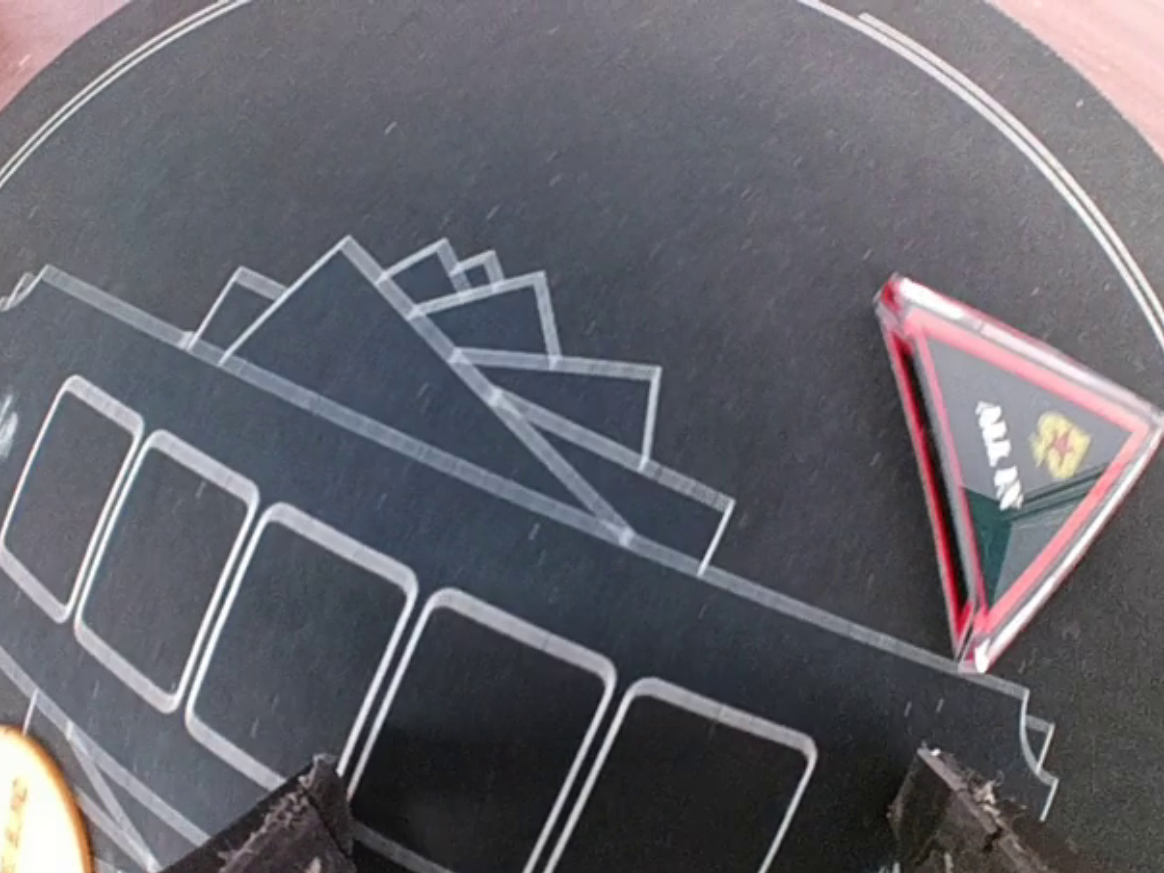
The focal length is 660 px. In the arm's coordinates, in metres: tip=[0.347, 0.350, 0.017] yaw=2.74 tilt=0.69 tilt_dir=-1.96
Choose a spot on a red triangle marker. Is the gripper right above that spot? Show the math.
Red triangle marker: pixel (1016, 473)
Spot straight below the gripper: (631, 804)
Gap right in the image: about 0.070 m
Gap up in the image: about 0.050 m
Image right, in the arm's axes = (cos(yaw), sin(yaw)) = (cos(2.74), sin(2.74)) = (-0.920, 0.391)
Image up, in the arm's axes = (-sin(yaw), cos(yaw)) = (-0.391, -0.920)
Move = gap right * image right + gap up * image up = 0.070 * (-0.920, 0.391) + 0.050 * (-0.391, -0.920) = (-0.084, -0.019) m
Goal = tip + move = (0.347, 0.350) + (-0.084, -0.019) = (0.263, 0.331) m
Distance to move = sqrt((-0.084)^2 + (-0.019)^2) = 0.086 m
Lined up (within 0.02 m)? 0.086 >= 0.02, so no
